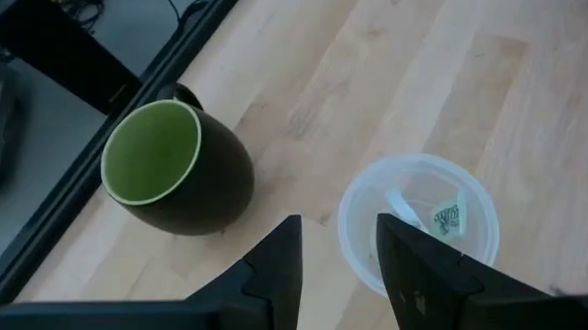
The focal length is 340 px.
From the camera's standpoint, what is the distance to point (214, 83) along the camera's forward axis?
40.3 centimetres

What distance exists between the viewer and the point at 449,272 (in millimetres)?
65

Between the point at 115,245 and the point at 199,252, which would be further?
the point at 115,245

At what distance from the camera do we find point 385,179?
261 millimetres

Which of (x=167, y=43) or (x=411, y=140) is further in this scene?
(x=167, y=43)

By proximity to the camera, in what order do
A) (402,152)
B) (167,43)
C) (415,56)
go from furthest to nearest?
(167,43) → (415,56) → (402,152)

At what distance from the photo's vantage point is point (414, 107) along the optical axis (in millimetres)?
321

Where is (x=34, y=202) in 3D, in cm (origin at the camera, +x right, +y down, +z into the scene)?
(-125.3, 18.2, 164.3)

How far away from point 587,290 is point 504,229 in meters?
0.063

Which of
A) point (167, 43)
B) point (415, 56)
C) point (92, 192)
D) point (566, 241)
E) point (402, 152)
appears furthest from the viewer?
point (167, 43)

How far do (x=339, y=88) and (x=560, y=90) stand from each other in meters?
0.203

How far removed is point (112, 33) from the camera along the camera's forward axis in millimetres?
2076

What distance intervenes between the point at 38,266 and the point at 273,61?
340 mm

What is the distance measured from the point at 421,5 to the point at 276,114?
206mm

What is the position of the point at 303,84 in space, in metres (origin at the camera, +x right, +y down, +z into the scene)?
(0.011, -0.089, 0.369)

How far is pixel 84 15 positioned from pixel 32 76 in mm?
530

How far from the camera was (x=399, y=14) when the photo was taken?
0.374 metres

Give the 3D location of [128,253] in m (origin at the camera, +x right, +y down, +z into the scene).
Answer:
(-0.166, 0.088, 0.339)

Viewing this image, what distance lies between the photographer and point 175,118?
267 mm

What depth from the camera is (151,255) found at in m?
0.330

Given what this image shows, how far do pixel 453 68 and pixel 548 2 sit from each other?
12.2 cm

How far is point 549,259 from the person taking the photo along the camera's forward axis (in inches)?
9.39

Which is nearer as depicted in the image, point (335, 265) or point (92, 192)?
point (335, 265)
